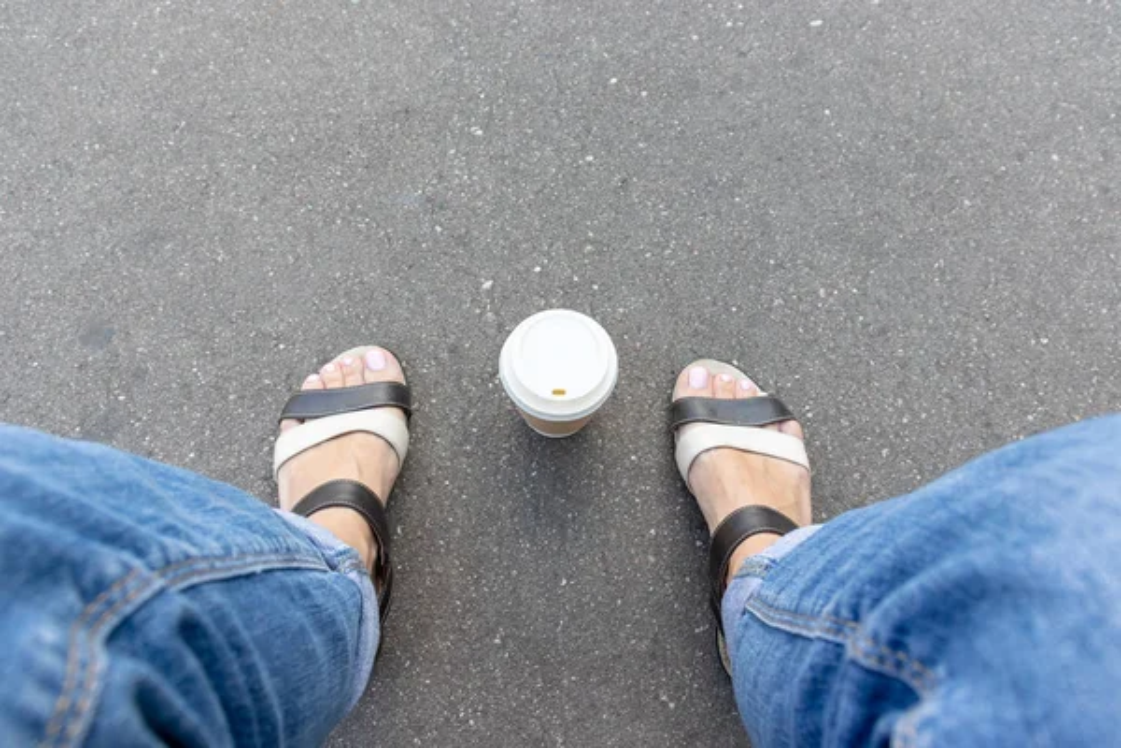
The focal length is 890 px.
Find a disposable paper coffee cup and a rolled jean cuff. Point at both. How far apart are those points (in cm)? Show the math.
Disposable paper coffee cup: pixel (559, 371), depth ≈ 58.2 cm
Rolled jean cuff: pixel (361, 582), depth ≈ 55.1 cm
Offset in the image plane ≈ 18.0 cm
Depth offset = 58.2 − 55.1 = 3.1 cm
Straight-line distance = √(offset in the image plane² + depth offset²) = √(18.0² + 3.1²) = 18.3 cm
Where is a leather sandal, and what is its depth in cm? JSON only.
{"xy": [746, 438], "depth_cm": 67.7}
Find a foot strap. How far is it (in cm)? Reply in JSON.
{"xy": [372, 518], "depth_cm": 63.4}
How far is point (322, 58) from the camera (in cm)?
75.8
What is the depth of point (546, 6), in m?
0.77
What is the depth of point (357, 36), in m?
0.76
